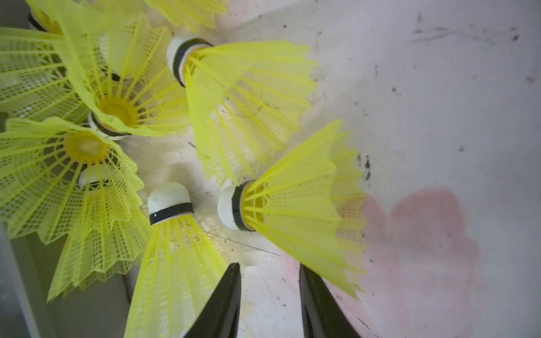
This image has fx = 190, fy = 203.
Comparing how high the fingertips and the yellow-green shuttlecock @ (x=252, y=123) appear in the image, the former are lower.
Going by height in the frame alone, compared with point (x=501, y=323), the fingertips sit higher.
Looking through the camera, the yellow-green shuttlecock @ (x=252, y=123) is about 117 millimetres away.
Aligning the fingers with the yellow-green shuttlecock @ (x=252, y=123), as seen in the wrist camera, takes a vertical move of 57 millimetres up.
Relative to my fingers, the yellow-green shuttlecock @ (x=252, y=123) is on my left.
